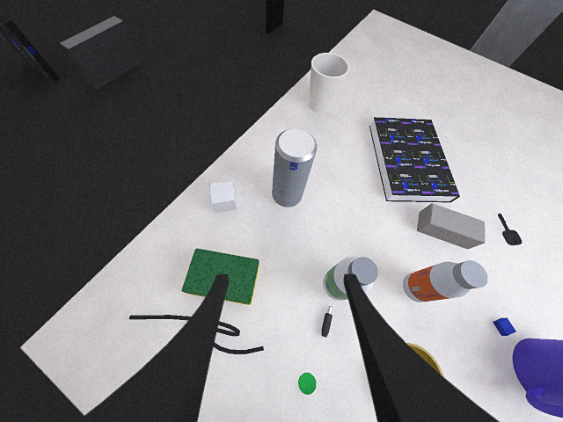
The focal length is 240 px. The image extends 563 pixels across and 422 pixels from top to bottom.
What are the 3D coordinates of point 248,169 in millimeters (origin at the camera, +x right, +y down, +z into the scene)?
(-60, -76, 438)

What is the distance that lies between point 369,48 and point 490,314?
632mm

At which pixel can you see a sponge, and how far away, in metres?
(222, 264), 0.337 metres

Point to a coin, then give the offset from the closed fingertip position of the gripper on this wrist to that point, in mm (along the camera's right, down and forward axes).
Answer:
(307, 383), offset (31, 185, 183)

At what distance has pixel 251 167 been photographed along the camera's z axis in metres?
0.440

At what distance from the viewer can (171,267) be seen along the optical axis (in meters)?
0.356

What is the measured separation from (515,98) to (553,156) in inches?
6.71

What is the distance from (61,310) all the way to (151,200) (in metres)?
1.213

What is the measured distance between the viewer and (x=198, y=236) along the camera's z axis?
1.244 ft

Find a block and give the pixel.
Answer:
(223, 196)

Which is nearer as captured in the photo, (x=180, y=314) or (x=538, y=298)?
(x=180, y=314)

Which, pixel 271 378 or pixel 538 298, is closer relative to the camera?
pixel 271 378

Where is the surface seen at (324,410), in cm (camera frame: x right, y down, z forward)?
(5.2, 24.5, 29.7)

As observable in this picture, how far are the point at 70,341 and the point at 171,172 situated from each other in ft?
4.386

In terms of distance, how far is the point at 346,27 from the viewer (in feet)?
7.634

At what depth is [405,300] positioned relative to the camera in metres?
0.360

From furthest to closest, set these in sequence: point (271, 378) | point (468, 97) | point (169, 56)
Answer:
point (169, 56)
point (468, 97)
point (271, 378)

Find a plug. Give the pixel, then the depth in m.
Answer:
[326,323], 0.330 m

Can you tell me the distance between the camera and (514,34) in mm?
906

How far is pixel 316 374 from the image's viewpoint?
31.2cm

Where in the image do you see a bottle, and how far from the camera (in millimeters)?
[357,267], 270 millimeters

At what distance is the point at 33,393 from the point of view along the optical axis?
1.014m

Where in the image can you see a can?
(292, 165)
